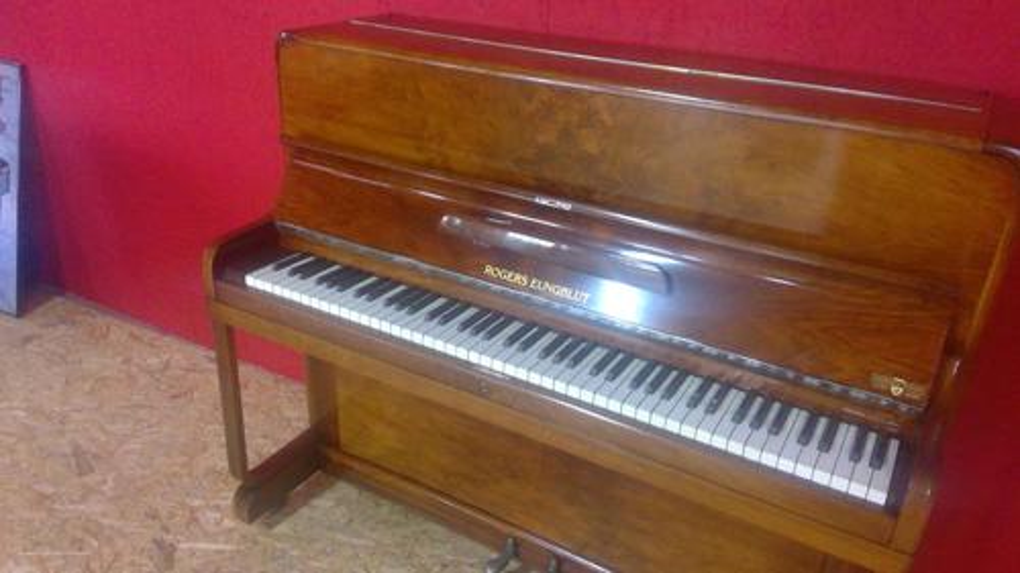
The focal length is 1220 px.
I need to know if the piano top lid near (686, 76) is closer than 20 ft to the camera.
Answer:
Yep
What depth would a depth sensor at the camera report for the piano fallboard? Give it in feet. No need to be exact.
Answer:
About 7 ft
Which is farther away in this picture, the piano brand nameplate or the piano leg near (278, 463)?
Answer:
The piano leg
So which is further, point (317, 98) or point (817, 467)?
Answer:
Point (317, 98)
